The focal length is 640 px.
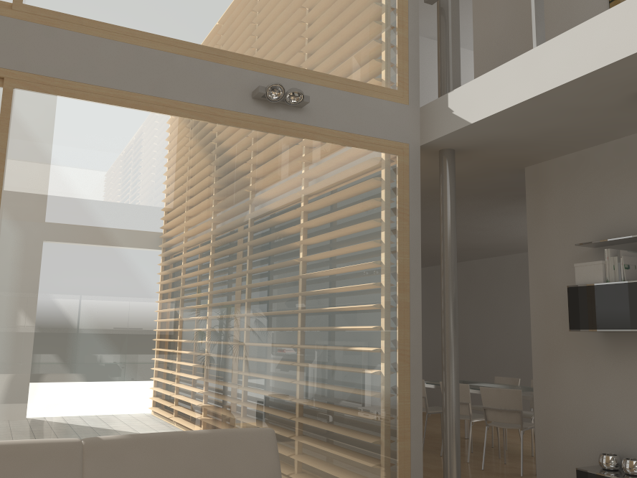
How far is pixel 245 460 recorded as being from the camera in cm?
295

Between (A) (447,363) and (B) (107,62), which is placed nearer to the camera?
(B) (107,62)

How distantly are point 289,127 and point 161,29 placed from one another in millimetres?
1007

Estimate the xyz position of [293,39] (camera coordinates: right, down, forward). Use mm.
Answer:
(-175, -1373, 4347)

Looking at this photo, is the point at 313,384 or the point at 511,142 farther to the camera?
the point at 511,142

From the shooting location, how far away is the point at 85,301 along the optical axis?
353 centimetres

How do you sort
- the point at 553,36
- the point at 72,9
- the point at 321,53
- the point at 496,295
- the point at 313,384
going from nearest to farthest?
the point at 72,9
the point at 313,384
the point at 321,53
the point at 553,36
the point at 496,295

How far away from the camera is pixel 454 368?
4.53 meters

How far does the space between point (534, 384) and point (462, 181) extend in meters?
1.88

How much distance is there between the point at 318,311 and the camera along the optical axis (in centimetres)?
417

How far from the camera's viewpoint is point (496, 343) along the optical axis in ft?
35.3

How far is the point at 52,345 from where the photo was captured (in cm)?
343

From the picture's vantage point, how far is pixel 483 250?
399 inches

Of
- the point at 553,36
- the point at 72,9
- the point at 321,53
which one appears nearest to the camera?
the point at 72,9

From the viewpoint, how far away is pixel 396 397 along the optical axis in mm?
4357

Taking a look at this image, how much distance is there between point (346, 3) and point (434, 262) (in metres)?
7.85

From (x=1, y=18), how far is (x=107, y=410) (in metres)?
2.24

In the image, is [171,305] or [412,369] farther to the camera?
[412,369]

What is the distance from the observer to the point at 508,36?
5556 mm

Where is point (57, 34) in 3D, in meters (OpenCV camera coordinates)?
(-1.49, -1.17, 3.64)

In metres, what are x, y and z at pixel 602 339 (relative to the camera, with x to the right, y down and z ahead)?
(2.00, 0.70, 4.45)

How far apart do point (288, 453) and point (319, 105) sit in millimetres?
2294

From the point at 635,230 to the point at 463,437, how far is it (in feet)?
16.5
